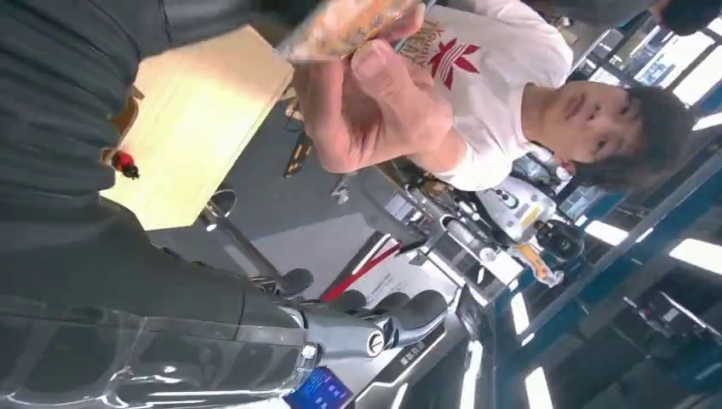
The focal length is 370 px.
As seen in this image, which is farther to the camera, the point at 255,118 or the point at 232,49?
the point at 255,118

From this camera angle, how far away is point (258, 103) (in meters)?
0.61

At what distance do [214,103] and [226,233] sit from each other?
176.2 centimetres

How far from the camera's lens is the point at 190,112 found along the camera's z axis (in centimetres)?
49.5

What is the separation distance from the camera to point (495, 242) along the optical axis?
6.267ft

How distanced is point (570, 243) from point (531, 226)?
24.3 centimetres

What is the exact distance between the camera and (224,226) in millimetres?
2164

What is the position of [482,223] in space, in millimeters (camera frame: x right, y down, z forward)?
(661, 90, 2024)

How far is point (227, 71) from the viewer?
0.49 m

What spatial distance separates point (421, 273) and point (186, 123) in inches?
205.73

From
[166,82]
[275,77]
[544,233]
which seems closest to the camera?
[166,82]

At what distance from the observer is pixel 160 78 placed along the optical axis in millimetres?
417

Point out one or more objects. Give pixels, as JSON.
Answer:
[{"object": "card", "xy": [350, 25]}]

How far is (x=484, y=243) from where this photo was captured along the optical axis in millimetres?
1935

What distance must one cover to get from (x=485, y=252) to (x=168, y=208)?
1625 millimetres

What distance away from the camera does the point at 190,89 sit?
467mm

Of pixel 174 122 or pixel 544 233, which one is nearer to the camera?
pixel 174 122

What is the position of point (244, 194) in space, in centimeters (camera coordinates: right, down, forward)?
(-75.5, -8.1, 237.0)
